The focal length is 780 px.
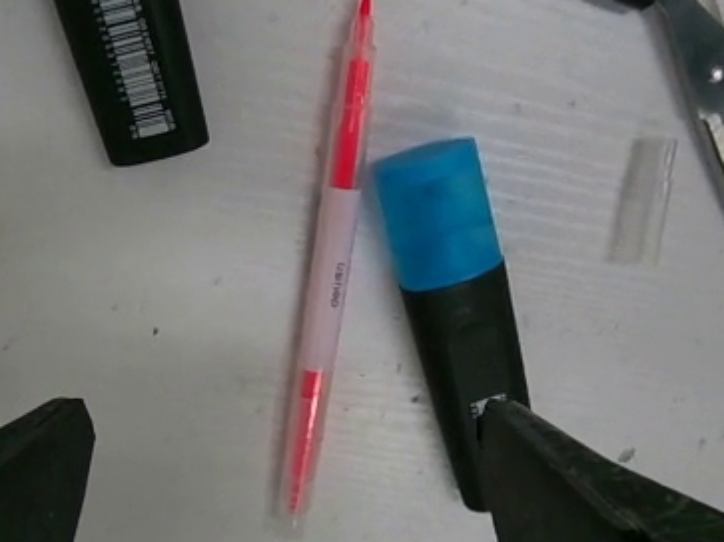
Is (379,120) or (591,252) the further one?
(591,252)

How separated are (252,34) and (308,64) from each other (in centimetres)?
1.5

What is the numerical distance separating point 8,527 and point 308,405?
11.2 centimetres

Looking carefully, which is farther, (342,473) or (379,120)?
(342,473)

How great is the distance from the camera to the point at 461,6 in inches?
7.59

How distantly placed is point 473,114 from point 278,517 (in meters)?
0.124

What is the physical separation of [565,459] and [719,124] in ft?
0.448

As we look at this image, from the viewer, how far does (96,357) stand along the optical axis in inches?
7.82

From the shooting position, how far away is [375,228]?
204 millimetres

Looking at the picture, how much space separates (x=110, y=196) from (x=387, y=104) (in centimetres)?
7.1

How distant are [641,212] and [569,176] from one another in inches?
0.94

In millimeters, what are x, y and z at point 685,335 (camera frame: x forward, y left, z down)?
(230, -93, 19)

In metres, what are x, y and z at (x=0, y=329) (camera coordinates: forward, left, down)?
(0.192, 0.092, 0.015)

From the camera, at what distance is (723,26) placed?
0.202 m

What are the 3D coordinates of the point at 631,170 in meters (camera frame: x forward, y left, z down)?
(0.212, -0.071, -0.026)

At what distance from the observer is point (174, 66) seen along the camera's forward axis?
0.173 m

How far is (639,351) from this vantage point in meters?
0.228

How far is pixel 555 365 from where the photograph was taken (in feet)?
0.736

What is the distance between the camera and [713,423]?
0.240 m

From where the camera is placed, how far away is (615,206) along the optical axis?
8.43 inches
